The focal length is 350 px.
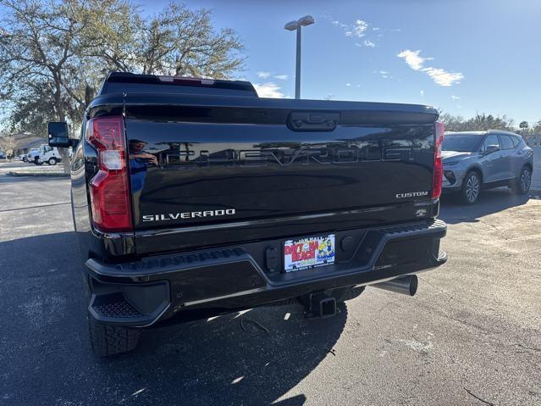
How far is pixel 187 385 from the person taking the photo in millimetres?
2384

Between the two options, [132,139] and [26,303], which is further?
[26,303]

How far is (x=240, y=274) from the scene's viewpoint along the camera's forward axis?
2.07 meters

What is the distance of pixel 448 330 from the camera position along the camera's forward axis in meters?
3.07

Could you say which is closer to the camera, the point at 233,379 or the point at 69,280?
the point at 233,379

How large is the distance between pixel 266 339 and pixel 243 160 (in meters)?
1.63

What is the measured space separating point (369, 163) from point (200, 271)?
142 cm

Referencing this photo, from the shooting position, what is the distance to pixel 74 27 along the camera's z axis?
18450mm

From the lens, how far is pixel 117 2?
747 inches

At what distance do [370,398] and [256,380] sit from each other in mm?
759

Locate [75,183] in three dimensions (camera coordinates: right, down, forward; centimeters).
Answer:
(-162, -16, 292)

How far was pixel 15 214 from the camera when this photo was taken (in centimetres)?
874

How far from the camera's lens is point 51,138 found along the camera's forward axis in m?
3.98

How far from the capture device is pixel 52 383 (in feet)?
7.91

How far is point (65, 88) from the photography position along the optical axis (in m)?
20.5

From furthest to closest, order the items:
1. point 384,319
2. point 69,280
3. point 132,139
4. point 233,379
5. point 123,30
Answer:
point 123,30
point 69,280
point 384,319
point 233,379
point 132,139

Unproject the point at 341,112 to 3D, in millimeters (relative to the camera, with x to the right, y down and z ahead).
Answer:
(486, -619, 2400)

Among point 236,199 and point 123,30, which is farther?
point 123,30

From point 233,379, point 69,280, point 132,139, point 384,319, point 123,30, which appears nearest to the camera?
point 132,139

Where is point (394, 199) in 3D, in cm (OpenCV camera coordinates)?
(96, -3, 270)

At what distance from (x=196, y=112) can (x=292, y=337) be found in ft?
6.63

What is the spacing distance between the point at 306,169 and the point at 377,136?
63 centimetres

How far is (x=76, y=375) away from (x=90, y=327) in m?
0.33
